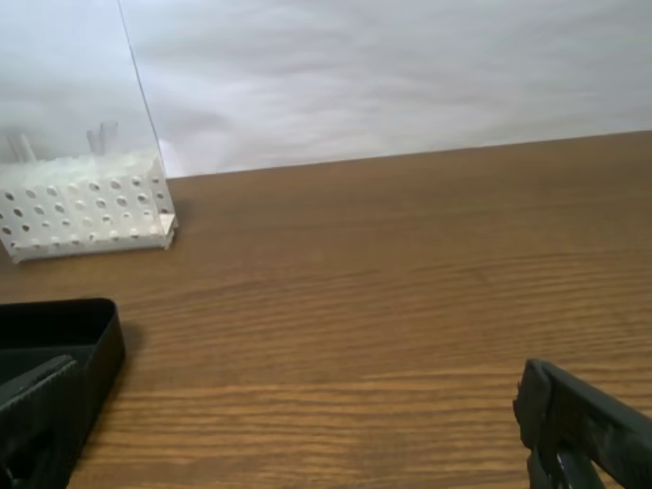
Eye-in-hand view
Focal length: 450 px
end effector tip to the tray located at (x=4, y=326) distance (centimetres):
35.7
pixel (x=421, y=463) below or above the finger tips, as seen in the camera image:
below
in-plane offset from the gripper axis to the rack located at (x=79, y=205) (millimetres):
left: 234; down: 103
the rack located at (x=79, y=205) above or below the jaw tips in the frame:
above
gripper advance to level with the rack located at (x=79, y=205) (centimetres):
34.3
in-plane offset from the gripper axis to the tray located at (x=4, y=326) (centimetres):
left: 24.6; down: 15.3
